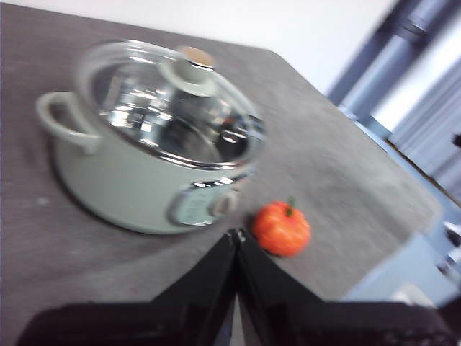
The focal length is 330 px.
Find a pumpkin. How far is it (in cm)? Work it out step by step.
Position in the image: (282, 228)
Edge pixels: (265, 205), (297, 254)
Apparent span = √((297 - 265)² + (254 - 205)²) = 59 px
Actual span ≈ 8.3 cm
Distance from the camera = focal length × actual span / apparent span = 330 × 8.3 / 59 = 46.4 cm
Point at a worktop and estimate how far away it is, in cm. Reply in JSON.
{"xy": [346, 179], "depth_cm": 75.0}
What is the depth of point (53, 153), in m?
0.437
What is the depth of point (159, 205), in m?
0.349
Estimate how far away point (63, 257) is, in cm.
34.6
